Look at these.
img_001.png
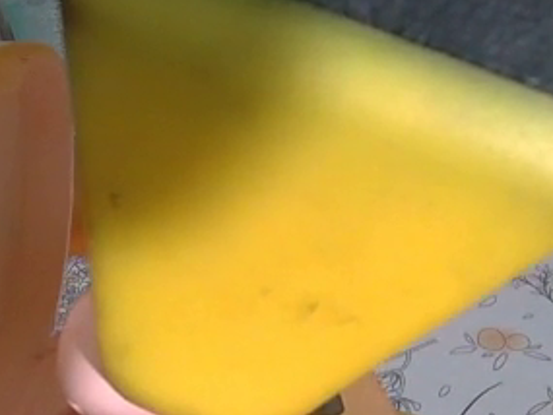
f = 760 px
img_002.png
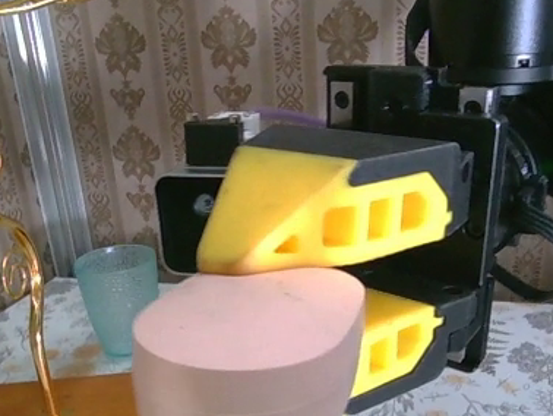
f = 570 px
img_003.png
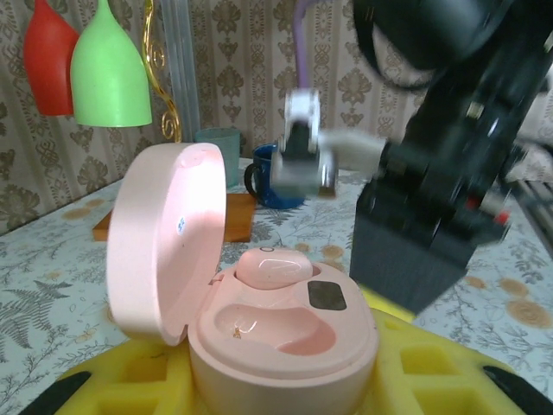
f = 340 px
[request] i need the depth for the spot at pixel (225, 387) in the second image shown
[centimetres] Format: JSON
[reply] {"value_cm": 8.8}
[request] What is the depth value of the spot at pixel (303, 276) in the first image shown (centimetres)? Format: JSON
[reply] {"value_cm": 4.7}
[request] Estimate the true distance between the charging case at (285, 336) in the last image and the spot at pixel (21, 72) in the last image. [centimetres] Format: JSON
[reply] {"value_cm": 59.8}
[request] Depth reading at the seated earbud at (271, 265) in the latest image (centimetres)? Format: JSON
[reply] {"value_cm": 8.5}
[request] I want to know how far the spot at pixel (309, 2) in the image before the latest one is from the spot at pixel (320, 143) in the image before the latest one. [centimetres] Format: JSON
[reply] {"value_cm": 55.0}
